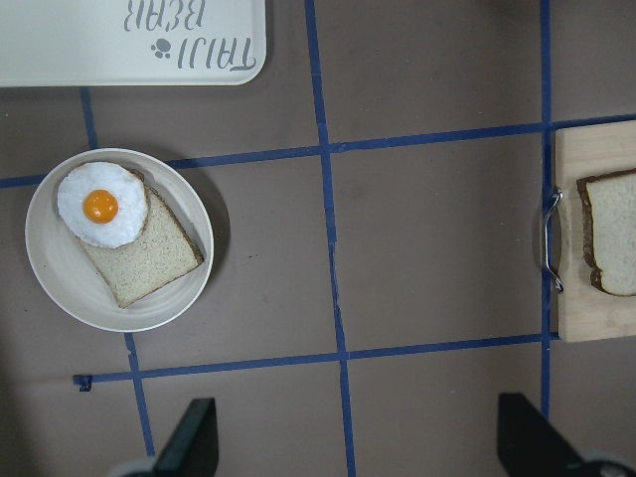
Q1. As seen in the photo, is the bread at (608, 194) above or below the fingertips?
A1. Above

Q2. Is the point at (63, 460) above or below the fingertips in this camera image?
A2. Below

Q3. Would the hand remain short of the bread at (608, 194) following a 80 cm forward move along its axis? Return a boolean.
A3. False

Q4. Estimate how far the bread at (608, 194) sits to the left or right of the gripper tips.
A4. Right 28.5 cm

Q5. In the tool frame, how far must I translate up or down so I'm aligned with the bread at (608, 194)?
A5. Up 6.8 cm

